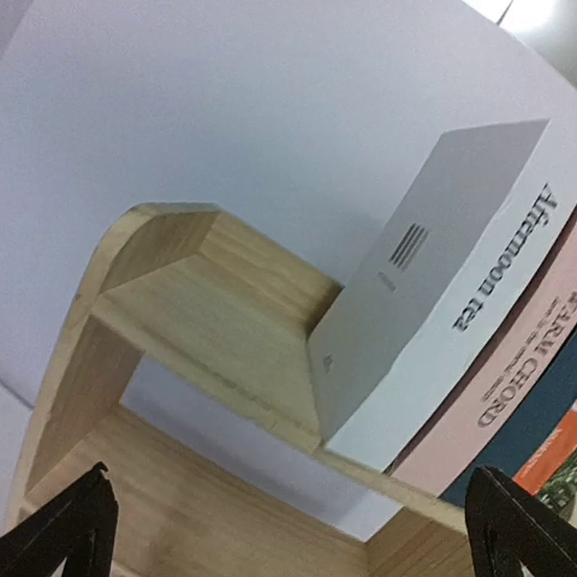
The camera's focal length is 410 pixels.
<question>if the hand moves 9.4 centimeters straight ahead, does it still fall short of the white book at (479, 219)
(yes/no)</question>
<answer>yes</answer>
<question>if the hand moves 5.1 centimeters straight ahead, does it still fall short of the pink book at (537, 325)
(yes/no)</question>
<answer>yes</answer>
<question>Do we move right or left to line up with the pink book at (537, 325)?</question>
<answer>right</answer>
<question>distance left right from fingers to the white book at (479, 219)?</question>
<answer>right: 3.9 inches</answer>
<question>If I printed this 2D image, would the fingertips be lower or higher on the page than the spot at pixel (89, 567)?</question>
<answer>higher</answer>
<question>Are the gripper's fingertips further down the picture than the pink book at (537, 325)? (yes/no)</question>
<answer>yes</answer>
